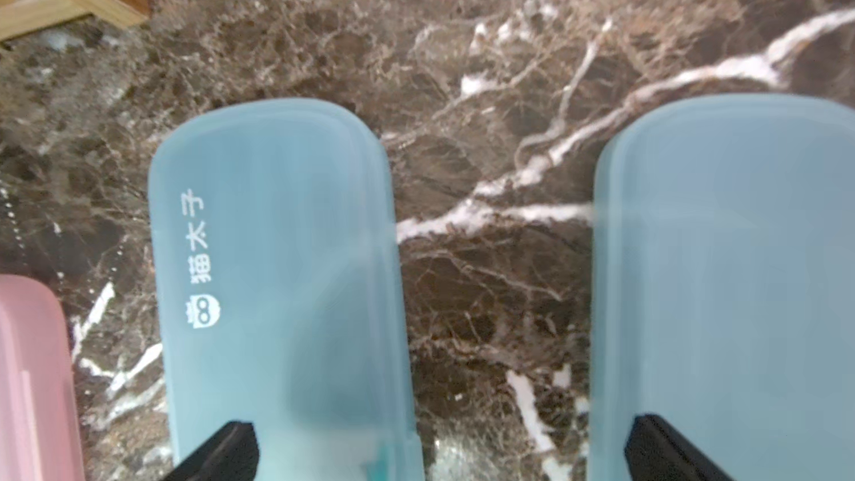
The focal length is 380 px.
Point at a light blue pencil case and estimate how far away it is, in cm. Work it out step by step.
Pixel: (276, 325)
Edge pixels: (164, 353), (404, 326)
Size in pixels = √((404 − 164)² + (353 − 326)²) = 242 px
Real size ≈ 8.4 cm
Depth = focal length × real size ÷ size in pixels = 380 × 8.4 ÷ 242 = 13.2 cm
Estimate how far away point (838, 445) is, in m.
0.118
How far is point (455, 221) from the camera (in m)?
0.128
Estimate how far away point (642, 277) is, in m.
0.123
